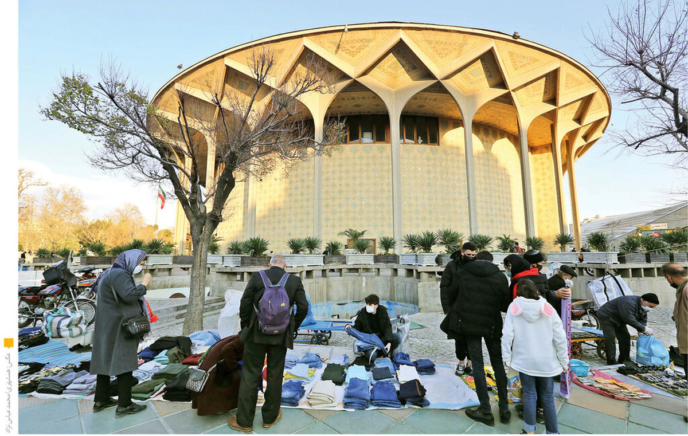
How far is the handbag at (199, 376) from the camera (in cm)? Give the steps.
Opposite edges: (216, 363), (200, 392)
True size ≈ 29.5 cm
Size in pixels = sqrt((216 - 200)^2 + (392 - 363)^2) = 33 px
Focal length ≈ 320 px
Distance = focal length * true size / size in pixels = 320 * 29.5 / 33 = 286.1 cm
